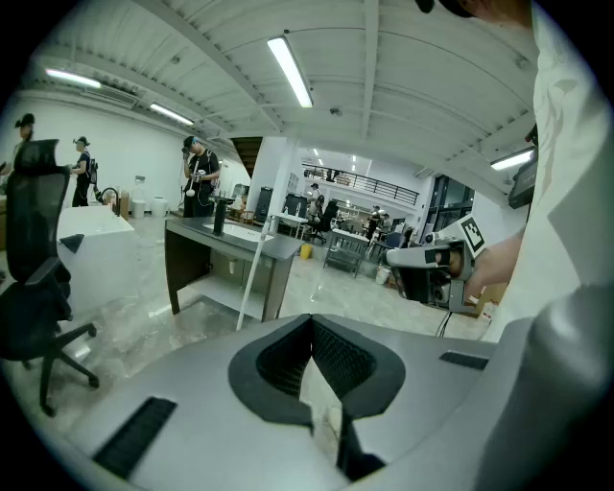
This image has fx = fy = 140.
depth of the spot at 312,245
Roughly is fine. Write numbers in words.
Ten feet.
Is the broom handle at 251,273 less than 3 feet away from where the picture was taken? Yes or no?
Yes.
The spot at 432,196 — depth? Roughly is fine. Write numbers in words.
Nineteen feet.
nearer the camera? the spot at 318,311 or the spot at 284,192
The spot at 318,311.
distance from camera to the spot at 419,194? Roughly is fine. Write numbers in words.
Twenty feet.
